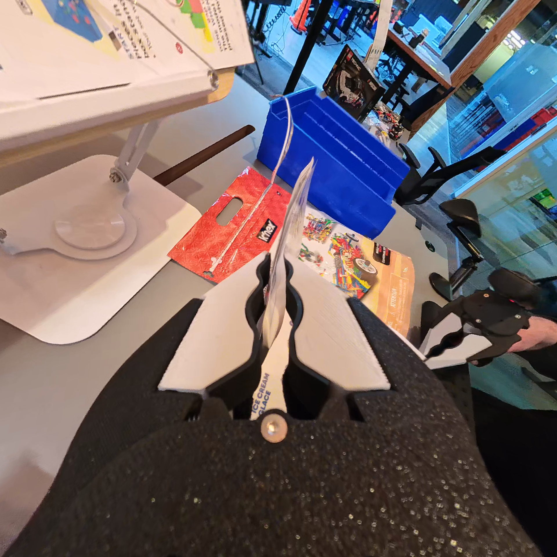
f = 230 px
<question>What is the range offset of the surface at <368, 148> behind the open booklet @ <104, 45> (inches)? Round it.</question>
<answer>By about 15in.</answer>
<question>Please give distance of the surface at <375, 515> from the blue plastic bin @ <337, 162>. Use inches. Round it.</question>
<answer>The distance is about 17in.</answer>
<question>From this vantage point, how far off is the folded white instruction sheet @ <296, 205> (inches)? Round it.</question>
<answer>Its depth is about 6in.</answer>
<question>Estimate the camera's range to the blue plastic bin @ <337, 162>. Use inches. Round it.</question>
<answer>Depth: 15in.</answer>
<question>I want to know how far the surface at <202, 30> is from the camera. Use inches. Round it.</question>
<answer>Looks like 8in.</answer>
<question>How much distance separates the camera from the surface at <374, 267> (inches)? Round it.</question>
<answer>Looks like 16in.</answer>
<question>Which lies at the greater depth: the surface at <375, 515> or the surface at <240, 152>?</question>
<answer>That would be the surface at <240, 152>.</answer>
